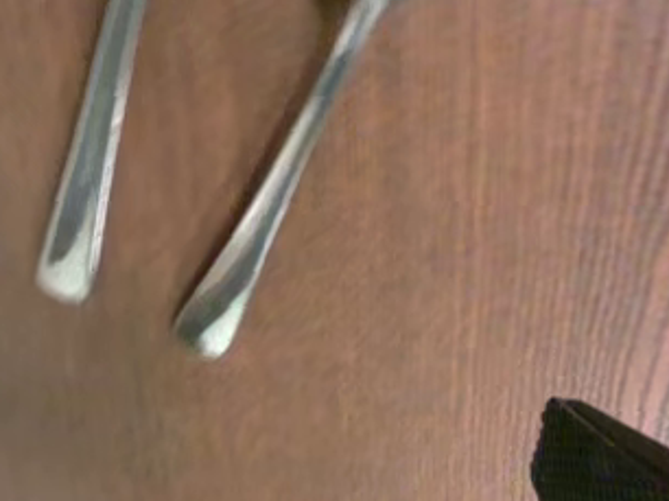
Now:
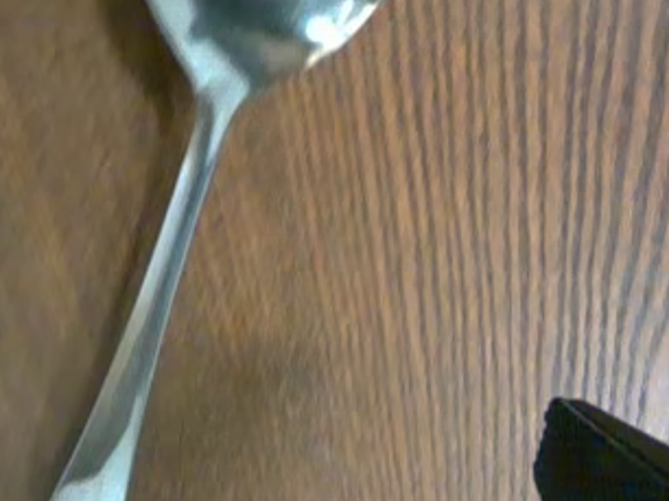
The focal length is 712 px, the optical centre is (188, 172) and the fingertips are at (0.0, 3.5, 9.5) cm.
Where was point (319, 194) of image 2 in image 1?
[426, 90]
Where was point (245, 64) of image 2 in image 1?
out of view
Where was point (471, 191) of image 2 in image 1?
[534, 101]
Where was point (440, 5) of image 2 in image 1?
out of view
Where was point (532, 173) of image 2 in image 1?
[581, 91]
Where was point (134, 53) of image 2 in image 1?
out of view
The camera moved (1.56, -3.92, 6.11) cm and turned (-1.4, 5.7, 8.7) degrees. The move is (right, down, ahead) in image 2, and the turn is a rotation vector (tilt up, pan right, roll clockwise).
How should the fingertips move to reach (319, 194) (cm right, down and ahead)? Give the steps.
Same point in image 1: (426, 90)
Lens distortion: small
With the camera's turn undone = (426, 90) rotated by (1.4, -5.7, -8.7) degrees = (335, 46)
Parallax in y = 46 − 194 = -148 px
Pixels from centre = 46 − 172 = -126 px
Depth = (focal length × move down − pixels from centre × move ahead) ÷ parallax = (712 × (-3.92) − (-126) × 6.11) ÷ (-148) = (-2791.04 − (-769.86)) ÷ (-148) = -2021.18 ÷ (-148) = 13.7 cm
Right of the camera = (x − centre x) × depth ÷ focal length = (319 − 188) × 13.7 ÷ 712 = 2.5 cm
Down from the camera = (y − centre y) × depth ÷ focal length = (194 − 172) × 13.7 ÷ 712 = 0.4 cm
From the fingertips = (right, down, depth) − fingertips = (2.5, 0.4, 13.7) − (0.0, 3.5, 9.5) = (2.5, -3.1, 4.2) cm
Between the fingers? no
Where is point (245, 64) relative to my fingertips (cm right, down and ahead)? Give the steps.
Same point in image 1: out of view, so can't triangulate
Depth ≈ 11.7 cm
Right of the camera = (x − centre x) × depth ÷ focal length = (245 − 188) × 11.7 ÷ 712 = 0.9 cm
Down from the camera = (y − centre y) × depth ÷ focal length = (64 − 172) × 11.7 ÷ 712 = -1.8 cm
From the fingertips = (right, down, depth) − fingertips = (0.9, -1.8, 11.7) − (0.0, 3.5, 9.5) = (0.9, -5.3, 2.2) cm
Between the fingers? no
